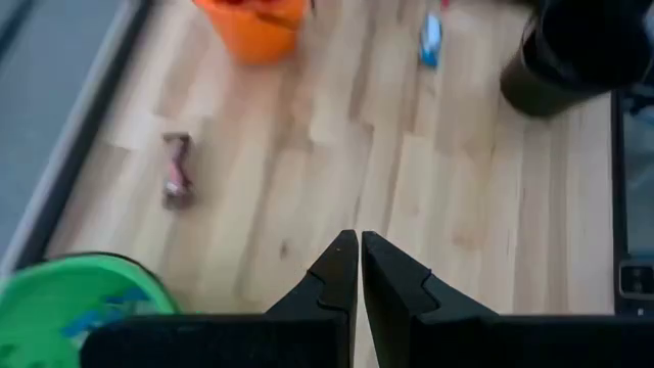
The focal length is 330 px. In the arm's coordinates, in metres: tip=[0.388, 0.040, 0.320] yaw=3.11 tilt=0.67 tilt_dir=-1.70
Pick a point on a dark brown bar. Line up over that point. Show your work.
Dark brown bar: pixel (176, 170)
Where the gripper would land: (318, 281)
Error right in the picture ≈ -0.181 m
Error up in the picture ≈ 0.131 m
Picture right, in the arm's axes = (cos(yaw), sin(yaw)) = (cos(3.11), sin(3.11)) = (-1.000, 0.032)
Picture up, in the arm's axes = (-sin(yaw), cos(yaw)) = (-0.032, -1.000)
Move = error right · picture right + error up · picture up = -0.181 · (-1.000, 0.032) + 0.131 · (-0.032, -1.000) = (0.177, -0.137) m
Goal = tip + move = (0.388, 0.040) + (0.177, -0.137) = (0.565, -0.097) m
Length of the move = √(0.177² + (-0.137)²) = 0.224 m
Already lined up (within 0.02 m)? 0.224 ≥ 0.02, so no
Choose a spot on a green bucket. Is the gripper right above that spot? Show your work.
Green bucket: pixel (71, 306)
Where the gripper would land: (318, 281)
Error right in the picture ≈ -0.249 m
Error up in the picture ≈ -0.028 m
Picture right, in the arm's axes = (cos(yaw), sin(yaw)) = (cos(3.11), sin(3.11)) = (-1.000, 0.032)
Picture up, in the arm's axes = (-sin(yaw), cos(yaw)) = (-0.032, -1.000)
Move = error right · picture right + error up · picture up = -0.249 · (-1.000, 0.032) + (-0.028) · (-0.032, -1.000) = (0.250, 0.020) m
Goal = tip + move = (0.388, 0.040) + (0.250, 0.020) = (0.638, 0.060) m
Length of the move = √(0.250² + 0.020²) = 0.251 m
Lined up (within 0.02 m)? 0.251 ≥ 0.02, so no
